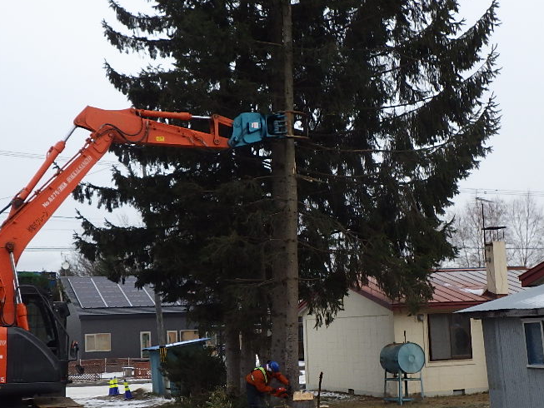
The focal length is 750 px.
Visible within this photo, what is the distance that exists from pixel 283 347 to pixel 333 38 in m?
6.98

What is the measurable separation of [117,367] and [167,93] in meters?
30.5

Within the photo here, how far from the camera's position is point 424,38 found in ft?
54.0

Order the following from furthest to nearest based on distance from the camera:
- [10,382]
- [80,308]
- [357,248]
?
[80,308]
[357,248]
[10,382]

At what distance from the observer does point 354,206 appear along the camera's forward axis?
57.7ft

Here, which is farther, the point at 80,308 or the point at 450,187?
the point at 80,308

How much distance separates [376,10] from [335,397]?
492 inches

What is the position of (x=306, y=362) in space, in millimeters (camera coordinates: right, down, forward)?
(1273, 5926, 27744)

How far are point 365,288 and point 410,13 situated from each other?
9.48m

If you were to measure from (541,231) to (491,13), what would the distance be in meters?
59.2

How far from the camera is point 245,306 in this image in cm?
1583

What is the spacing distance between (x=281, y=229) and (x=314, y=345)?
11.6m

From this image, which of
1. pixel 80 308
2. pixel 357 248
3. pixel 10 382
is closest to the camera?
pixel 10 382

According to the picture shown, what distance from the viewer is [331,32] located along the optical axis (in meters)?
17.6

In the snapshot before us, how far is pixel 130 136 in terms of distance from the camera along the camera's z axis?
599 inches

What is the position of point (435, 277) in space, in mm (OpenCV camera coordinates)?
(5509, 2497, 25305)

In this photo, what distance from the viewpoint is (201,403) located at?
1756 centimetres

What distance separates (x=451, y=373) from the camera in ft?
73.7

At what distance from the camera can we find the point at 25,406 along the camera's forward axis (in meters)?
14.9

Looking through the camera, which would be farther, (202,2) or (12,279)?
(202,2)

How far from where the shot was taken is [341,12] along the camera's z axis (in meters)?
17.3

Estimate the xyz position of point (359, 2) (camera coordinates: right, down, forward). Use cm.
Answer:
(190, -436, 1657)

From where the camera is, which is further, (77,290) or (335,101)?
(77,290)
